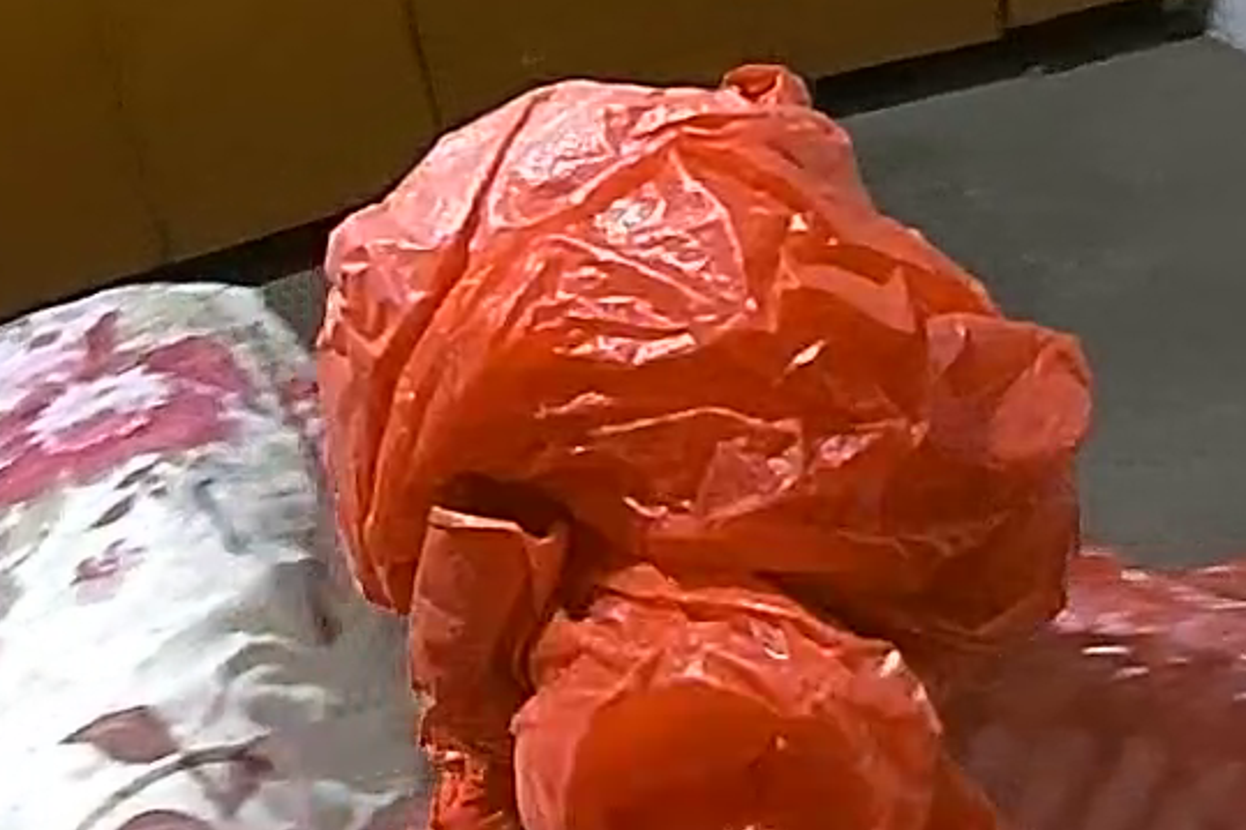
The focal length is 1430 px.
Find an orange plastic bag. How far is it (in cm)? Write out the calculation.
Location: (699, 465)
Edges: (419, 693), (1073, 485)
Span in pixels = sqrt((1073 - 419)^2 + (693 - 485)^2) = 686 px
Real span ≈ 5.7 cm
Depth = focal length * real span / span in pixels = 1430 * 5.7 / 686 = 11.9 cm
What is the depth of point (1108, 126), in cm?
177.3
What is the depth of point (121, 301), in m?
0.565
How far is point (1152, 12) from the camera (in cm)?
202.6
